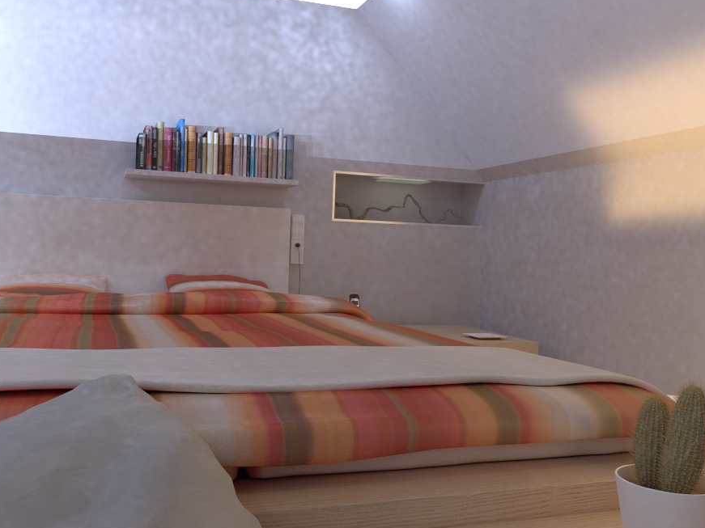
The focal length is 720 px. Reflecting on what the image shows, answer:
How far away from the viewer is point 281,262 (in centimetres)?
407

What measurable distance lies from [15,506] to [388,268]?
3.67 meters

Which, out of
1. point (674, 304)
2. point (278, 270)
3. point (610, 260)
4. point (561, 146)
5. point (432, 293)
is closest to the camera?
point (674, 304)

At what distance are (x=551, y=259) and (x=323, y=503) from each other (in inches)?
122

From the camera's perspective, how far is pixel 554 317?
391cm

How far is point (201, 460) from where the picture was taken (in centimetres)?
94

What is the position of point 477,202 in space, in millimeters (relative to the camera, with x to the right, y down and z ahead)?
(817, -401, 4706)

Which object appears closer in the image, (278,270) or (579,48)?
(579,48)

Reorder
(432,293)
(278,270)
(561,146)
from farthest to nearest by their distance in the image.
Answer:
(432,293) > (278,270) > (561,146)

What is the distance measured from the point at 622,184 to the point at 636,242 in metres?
0.30

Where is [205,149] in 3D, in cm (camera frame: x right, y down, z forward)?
(-78, -61, 381)

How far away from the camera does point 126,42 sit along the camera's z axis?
3.84 m

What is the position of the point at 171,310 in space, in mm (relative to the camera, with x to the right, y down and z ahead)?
(-726, 188, 2856)

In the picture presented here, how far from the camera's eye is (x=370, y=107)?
4346 millimetres

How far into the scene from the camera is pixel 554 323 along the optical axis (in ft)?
12.8

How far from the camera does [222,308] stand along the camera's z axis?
9.61 ft

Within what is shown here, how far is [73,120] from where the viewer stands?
376 cm

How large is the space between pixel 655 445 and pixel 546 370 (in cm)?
53

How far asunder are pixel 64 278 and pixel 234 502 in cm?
299

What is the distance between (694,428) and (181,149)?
3.20 m

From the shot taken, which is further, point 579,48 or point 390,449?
point 579,48

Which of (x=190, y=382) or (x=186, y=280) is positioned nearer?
(x=190, y=382)

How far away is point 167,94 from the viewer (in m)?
3.93
